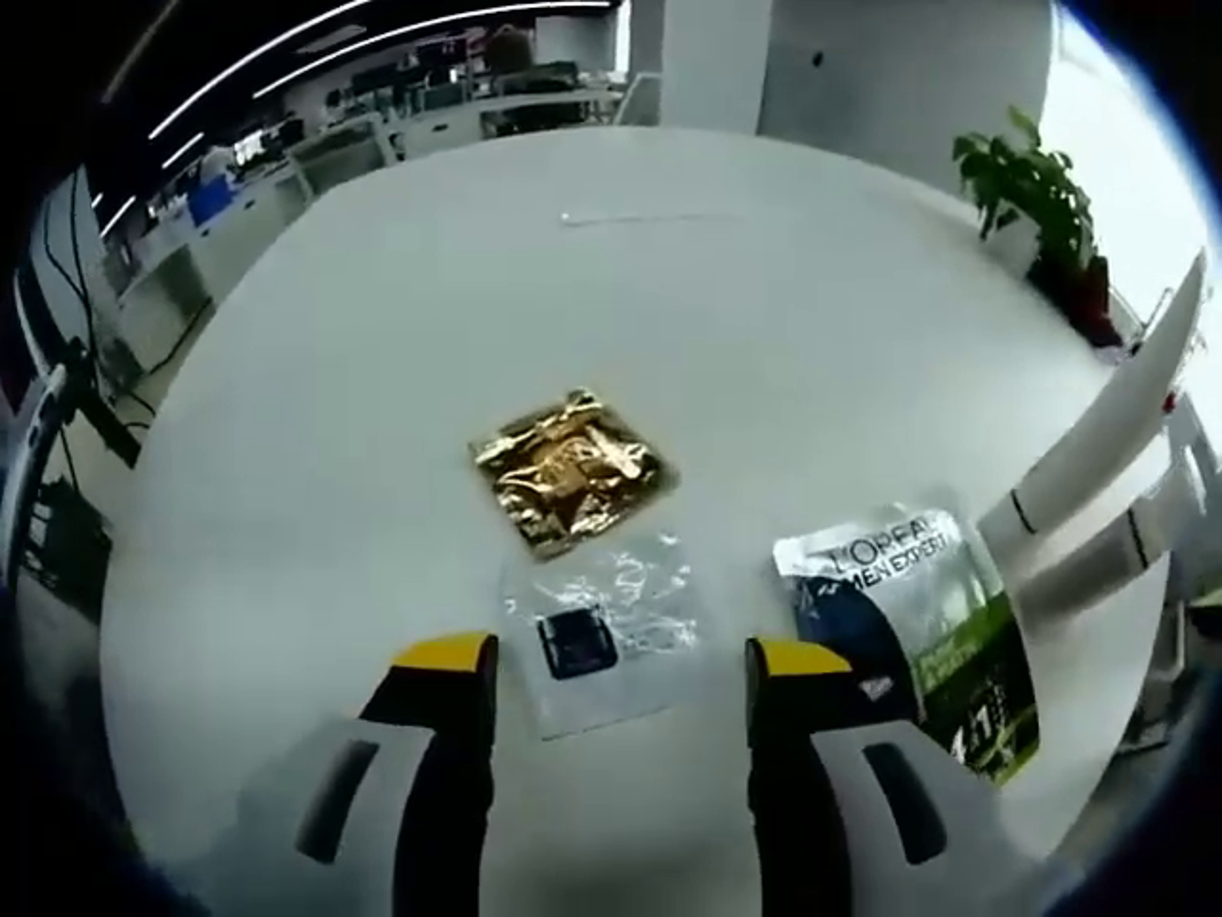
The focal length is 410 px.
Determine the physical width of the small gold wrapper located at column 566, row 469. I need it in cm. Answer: about 6.2 cm
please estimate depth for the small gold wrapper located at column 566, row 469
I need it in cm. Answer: about 16.2 cm
